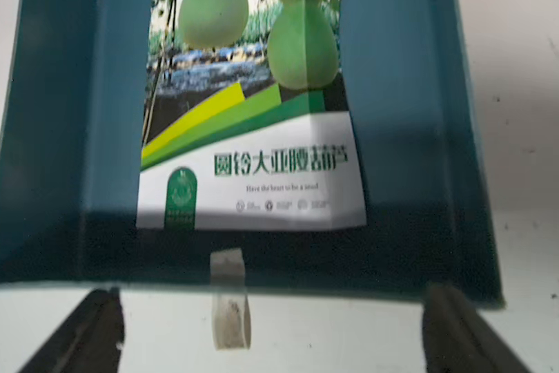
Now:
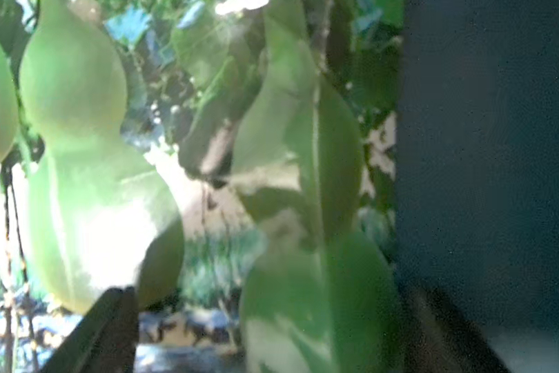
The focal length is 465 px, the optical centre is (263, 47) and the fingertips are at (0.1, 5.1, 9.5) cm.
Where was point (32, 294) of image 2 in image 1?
[174, 46]
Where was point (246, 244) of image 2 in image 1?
[274, 11]
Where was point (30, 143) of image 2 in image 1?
out of view
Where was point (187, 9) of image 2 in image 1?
out of view
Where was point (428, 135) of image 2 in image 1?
out of view
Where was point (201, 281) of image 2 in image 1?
[253, 31]
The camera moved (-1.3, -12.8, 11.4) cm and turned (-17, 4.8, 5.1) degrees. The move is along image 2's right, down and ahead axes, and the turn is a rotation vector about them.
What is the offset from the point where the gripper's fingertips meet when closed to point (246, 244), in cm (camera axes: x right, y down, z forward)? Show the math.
Match in image 1: (274, 11)
Lens distortion: small
With the camera's turn undone = (274, 11) rotated by (17, -4.8, -5.1) degrees = (224, -135)
Disparity in y = -135 - 244 = -379 px
Pixels from centre = -135 - 47 = -182 px
Depth = (focal length * move down - pixels from centre * move ahead) / disparity = (465 * (-12.8) - (-182) * 11.4) / (-379) = (-5952 - (-2074.8)) / (-379) = -3877.2 / (-379) = 10.2 cm
Right of the camera: about -0.4 cm
Down from the camera: about 4.0 cm
From the fingertips = (right, down, depth) - fingertips = (-0.4, 4.0, 10.2) - (0.1, 5.1, 9.5) = (-0.5, -1.1, 0.7) cm
Between the fingers? maybe
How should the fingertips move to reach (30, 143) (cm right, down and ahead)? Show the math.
Match in image 1: out of view, so can't triangulate
Depth: about 10.4 cm
Right of the camera = (x - centre x) * depth / focal length = (30 - 263) * 10.4 / 465 = -5.2 cm
Down from the camera = (y - centre y) * depth / focal length = (143 - 47) * 10.4 / 465 = 2.1 cm
From the fingertips = (right, down, depth) - fingertips = (-5.2, 2.1, 10.4) - (0.1, 5.1, 9.5) = (-5.3, -3.0, 0.9) cm
Between the fingers? no
